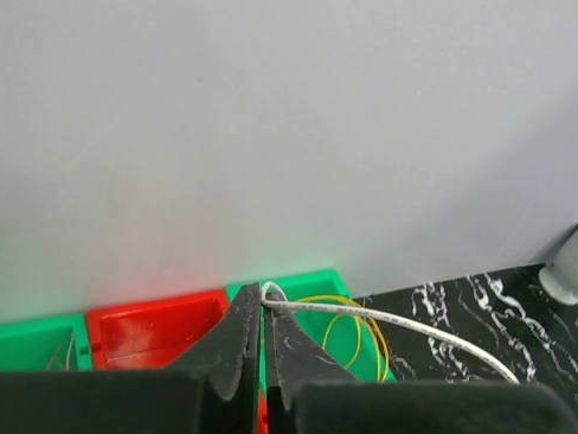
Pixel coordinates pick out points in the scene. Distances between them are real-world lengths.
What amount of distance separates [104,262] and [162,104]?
141 millimetres

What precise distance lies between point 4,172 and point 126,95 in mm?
81

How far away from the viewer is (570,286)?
642mm

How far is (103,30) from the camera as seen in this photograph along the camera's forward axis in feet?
0.701

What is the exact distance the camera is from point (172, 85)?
0.817ft

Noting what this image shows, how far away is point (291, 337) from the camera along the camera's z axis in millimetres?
98

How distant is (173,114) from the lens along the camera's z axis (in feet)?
0.862

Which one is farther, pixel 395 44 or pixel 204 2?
pixel 395 44

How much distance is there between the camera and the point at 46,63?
21.4 centimetres

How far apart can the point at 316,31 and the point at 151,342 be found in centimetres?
30.4

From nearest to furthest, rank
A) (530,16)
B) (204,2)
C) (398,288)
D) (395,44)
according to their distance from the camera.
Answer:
(204,2) → (395,44) → (530,16) → (398,288)

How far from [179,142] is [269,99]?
6.0 centimetres

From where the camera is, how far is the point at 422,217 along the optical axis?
18.35 inches

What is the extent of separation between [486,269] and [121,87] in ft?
1.854

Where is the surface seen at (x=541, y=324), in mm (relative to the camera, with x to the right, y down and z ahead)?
(337, 143, 617)

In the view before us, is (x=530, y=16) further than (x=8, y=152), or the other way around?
(x=530, y=16)

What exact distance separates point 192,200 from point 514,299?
1.654ft

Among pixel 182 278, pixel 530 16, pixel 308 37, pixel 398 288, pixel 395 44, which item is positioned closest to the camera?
pixel 308 37

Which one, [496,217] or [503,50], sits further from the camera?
[496,217]

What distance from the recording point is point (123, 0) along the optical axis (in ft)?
0.681

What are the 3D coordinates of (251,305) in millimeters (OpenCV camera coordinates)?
(-10, 23, 120)

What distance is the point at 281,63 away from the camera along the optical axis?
10.46 inches

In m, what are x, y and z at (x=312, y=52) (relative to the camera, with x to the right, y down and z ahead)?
(0.013, -0.093, 0.269)
